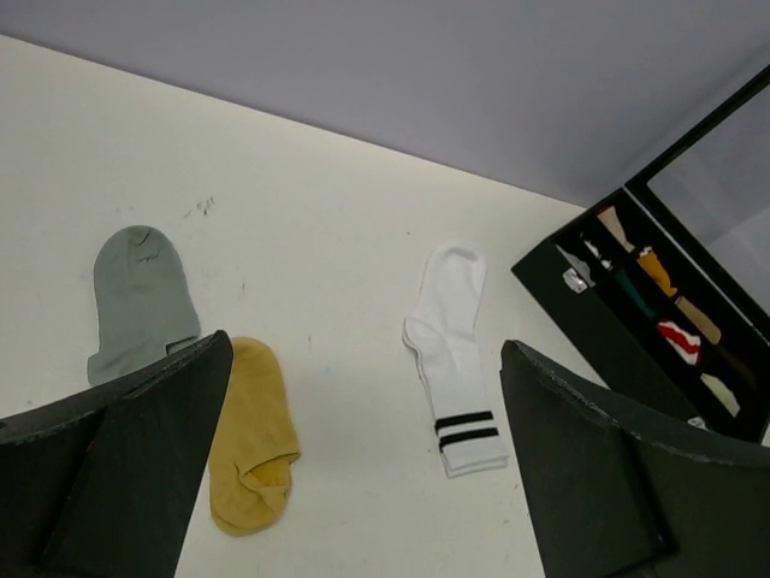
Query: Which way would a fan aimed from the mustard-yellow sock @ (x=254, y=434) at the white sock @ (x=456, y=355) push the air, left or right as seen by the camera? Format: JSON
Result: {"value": "right"}
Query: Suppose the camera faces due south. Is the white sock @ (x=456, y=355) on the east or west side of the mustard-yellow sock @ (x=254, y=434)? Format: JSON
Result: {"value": "west"}
